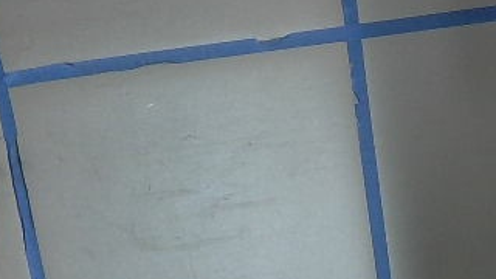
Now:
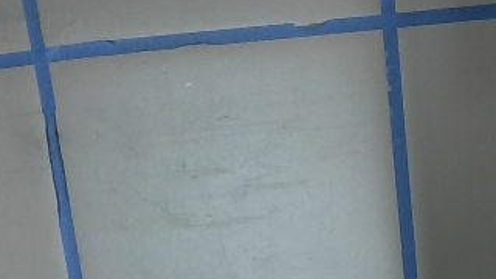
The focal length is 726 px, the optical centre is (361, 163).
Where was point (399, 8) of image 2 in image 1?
[362, 19]
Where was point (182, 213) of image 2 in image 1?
[149, 236]
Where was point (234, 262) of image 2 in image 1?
out of view
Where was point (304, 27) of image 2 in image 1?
[266, 41]
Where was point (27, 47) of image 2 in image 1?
out of view
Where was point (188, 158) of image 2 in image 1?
[153, 180]
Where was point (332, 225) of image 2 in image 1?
[304, 243]
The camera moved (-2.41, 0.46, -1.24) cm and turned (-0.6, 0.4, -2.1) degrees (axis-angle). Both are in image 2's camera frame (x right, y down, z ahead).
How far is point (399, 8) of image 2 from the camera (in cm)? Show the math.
Match in image 1: (362, 19)
Lens distortion: small
Without the rotation = (362, 19) rotated by (0.6, -0.4, 2.1) degrees = (362, 11)
Parallax in x = 362 - 399 = -37 px
Pixels from centre = 362 - 361 = 1 px
Depth = (focal length * move right - pixels from centre * move ahead) / parallax = (726 * (-2.41) - 1 * (-1.24)) / (-37) = (-1749.66 - (-1.24)) / (-37) = -1748.42 / (-37) = 47.3 cm
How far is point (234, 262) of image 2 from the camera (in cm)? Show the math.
Match in image 1: out of view, so can't triangulate
Depth: about 51.4 cm
